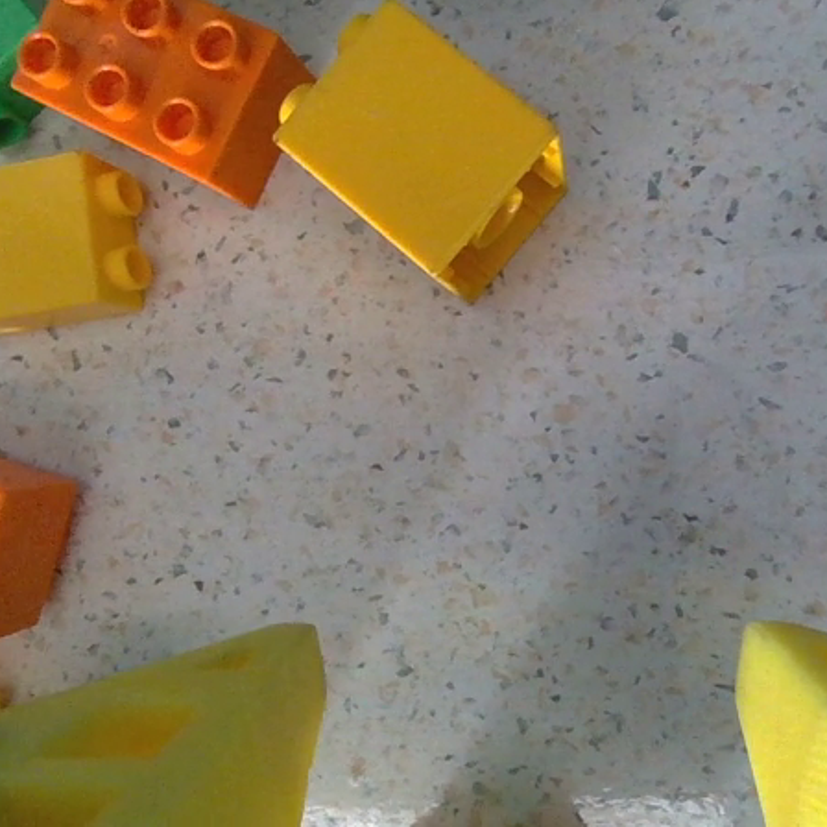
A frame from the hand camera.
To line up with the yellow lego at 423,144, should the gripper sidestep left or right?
Left
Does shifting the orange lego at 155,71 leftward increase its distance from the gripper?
Yes
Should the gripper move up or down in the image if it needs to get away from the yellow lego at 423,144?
Down
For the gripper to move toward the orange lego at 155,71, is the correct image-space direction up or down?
Up
